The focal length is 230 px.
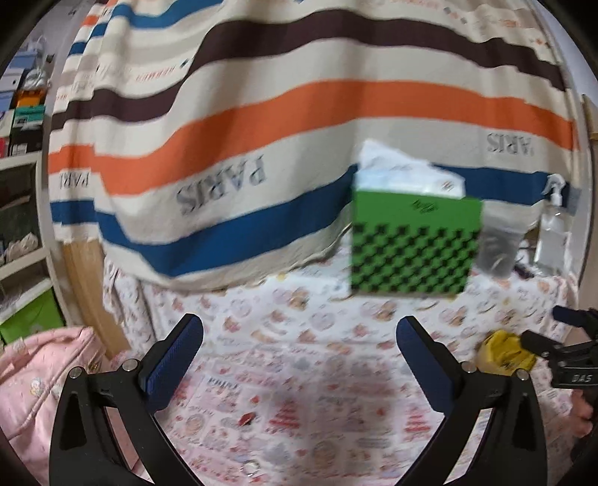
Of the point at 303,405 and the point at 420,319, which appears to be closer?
the point at 303,405

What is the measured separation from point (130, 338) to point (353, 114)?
2.320ft

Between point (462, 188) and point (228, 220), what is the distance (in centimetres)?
32.1

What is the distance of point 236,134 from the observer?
0.254 metres

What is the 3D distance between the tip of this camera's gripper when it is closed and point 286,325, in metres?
0.237

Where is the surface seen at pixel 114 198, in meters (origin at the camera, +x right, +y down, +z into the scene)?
(-0.268, -0.075, 0.252)

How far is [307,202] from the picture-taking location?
29.7 cm

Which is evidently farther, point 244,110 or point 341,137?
point 341,137

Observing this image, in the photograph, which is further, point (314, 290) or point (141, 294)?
point (141, 294)

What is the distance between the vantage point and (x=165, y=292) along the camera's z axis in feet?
1.283

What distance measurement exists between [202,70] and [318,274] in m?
0.318

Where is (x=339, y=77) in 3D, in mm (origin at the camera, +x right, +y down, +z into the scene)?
(56, -226, 236)

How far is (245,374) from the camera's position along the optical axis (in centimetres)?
31.5

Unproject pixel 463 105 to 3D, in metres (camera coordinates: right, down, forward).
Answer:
(0.275, -0.239, 0.249)

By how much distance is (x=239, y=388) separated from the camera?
28.8 cm

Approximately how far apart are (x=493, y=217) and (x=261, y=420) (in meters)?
0.459

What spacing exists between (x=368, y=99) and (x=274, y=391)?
17.89 inches

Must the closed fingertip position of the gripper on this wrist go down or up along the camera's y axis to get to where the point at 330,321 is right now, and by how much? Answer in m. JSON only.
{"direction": "down", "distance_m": 0.074}

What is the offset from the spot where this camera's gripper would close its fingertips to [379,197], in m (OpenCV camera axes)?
(0.092, -0.093, 0.111)

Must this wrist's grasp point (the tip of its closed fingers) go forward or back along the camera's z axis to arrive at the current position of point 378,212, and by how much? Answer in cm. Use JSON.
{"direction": "forward", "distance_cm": 11.7}

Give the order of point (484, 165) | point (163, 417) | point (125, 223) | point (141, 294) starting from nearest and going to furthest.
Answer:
point (163, 417) < point (125, 223) < point (484, 165) < point (141, 294)

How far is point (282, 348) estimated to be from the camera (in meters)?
0.374

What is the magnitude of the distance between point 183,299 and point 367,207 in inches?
13.96

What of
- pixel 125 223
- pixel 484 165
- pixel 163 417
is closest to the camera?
pixel 163 417

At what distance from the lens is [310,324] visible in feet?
1.117

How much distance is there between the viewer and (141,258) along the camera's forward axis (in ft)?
1.131

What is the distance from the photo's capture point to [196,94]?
0.199 metres
